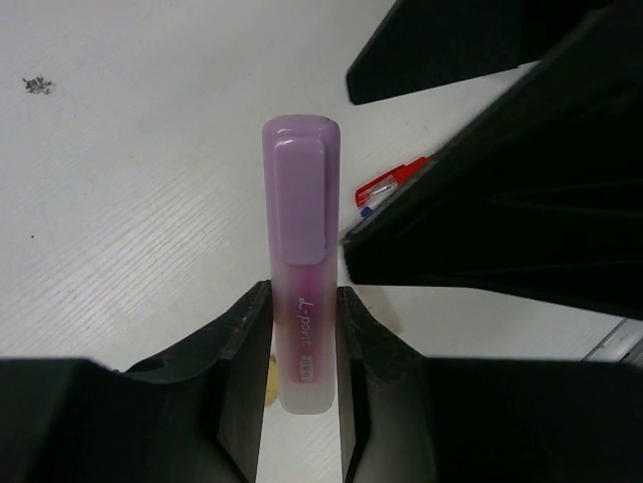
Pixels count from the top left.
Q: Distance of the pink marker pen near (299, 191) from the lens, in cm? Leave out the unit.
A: 11.6
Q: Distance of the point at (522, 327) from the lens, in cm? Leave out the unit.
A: 30.8
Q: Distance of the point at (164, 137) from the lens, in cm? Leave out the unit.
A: 29.9
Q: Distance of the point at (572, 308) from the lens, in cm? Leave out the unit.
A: 31.2
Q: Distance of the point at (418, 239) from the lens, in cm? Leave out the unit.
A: 8.2
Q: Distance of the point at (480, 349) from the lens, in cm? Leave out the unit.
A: 30.4
